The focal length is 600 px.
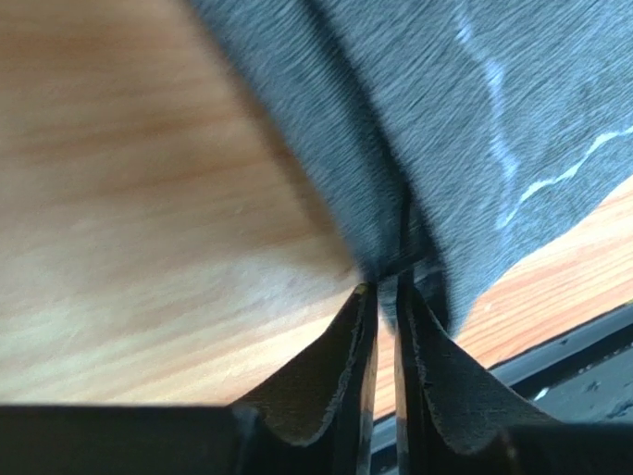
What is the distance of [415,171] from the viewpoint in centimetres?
13.3

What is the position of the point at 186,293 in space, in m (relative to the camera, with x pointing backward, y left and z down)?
(-0.136, 0.028, 0.012)

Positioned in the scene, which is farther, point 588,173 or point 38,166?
point 588,173

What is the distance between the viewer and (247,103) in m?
0.112

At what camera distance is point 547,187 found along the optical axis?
0.157 m

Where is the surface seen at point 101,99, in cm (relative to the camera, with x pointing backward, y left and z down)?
(-10.1, 3.4, -2.2)

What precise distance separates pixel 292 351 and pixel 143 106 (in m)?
0.083

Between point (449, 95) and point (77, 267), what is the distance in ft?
0.268

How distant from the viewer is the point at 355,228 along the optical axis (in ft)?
0.446

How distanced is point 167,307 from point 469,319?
0.336 ft

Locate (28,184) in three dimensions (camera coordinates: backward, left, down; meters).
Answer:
(-0.105, 0.047, -0.009)

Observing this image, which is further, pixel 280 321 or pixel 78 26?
pixel 280 321

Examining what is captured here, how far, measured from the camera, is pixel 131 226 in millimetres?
119

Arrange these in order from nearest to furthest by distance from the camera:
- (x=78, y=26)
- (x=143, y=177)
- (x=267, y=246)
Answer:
(x=78, y=26) → (x=143, y=177) → (x=267, y=246)

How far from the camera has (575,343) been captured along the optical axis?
10.15 inches

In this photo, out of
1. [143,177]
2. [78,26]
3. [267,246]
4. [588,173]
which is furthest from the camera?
[588,173]

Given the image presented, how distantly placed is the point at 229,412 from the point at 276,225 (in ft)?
0.325

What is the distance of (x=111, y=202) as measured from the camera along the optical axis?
0.373ft

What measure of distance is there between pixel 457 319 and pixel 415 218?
0.046m

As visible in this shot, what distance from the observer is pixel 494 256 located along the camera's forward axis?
165mm

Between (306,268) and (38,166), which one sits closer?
(38,166)

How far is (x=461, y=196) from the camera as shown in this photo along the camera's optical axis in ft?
0.473

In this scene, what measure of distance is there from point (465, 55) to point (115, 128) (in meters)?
0.069
